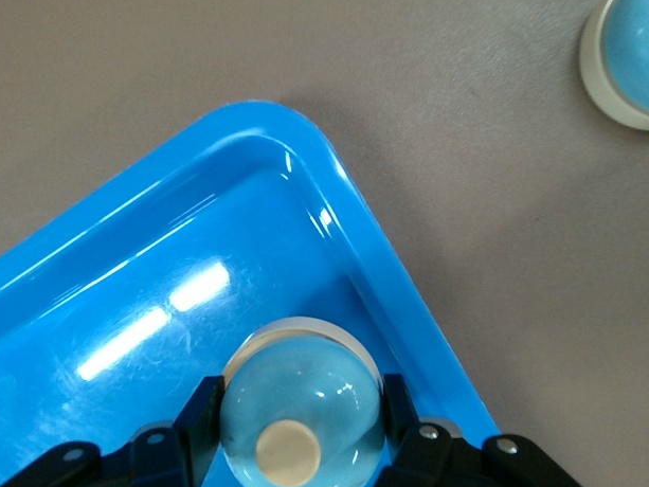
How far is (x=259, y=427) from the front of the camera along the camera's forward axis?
12.8 centimetres

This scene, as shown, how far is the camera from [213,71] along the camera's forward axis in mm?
189

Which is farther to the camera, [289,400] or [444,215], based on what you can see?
[444,215]

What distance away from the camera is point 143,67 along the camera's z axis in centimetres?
19.4

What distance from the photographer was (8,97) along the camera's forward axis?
205 millimetres

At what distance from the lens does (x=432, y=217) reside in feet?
0.60

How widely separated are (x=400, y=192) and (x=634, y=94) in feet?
0.31

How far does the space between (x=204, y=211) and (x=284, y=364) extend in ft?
0.30

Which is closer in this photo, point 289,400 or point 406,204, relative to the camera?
point 289,400

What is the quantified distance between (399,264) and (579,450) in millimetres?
129

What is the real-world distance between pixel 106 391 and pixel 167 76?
15.9 centimetres

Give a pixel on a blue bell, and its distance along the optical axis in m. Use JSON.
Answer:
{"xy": [301, 402], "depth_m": 0.128}

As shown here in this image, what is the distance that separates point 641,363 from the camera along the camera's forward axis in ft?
0.58

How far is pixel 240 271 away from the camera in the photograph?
19.3 centimetres

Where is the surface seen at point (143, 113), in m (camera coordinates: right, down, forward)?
(-0.087, -0.062, 0.196)

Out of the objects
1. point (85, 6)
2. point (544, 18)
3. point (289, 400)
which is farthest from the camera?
point (85, 6)

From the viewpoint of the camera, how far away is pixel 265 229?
0.622 ft

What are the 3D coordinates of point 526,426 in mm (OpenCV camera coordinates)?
(94, 85, 187)
